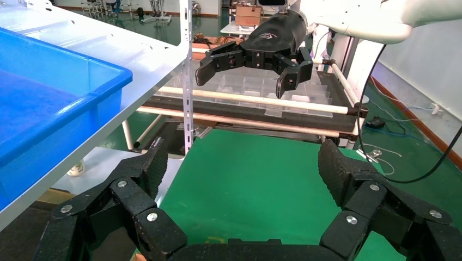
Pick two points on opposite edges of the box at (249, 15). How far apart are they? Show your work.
True size ≈ 34.1 cm
Edges: (236, 15), (260, 16)
Size in pixels = √((260 − 236)² + (16 − 15)²) = 24 px
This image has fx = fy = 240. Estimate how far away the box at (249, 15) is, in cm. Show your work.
Depth = focal length × true size / size in pixels = 240 × 34.1 / 24 = 341.0 cm
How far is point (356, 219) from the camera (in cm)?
8.6
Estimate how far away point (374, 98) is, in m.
3.10
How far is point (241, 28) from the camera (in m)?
3.28
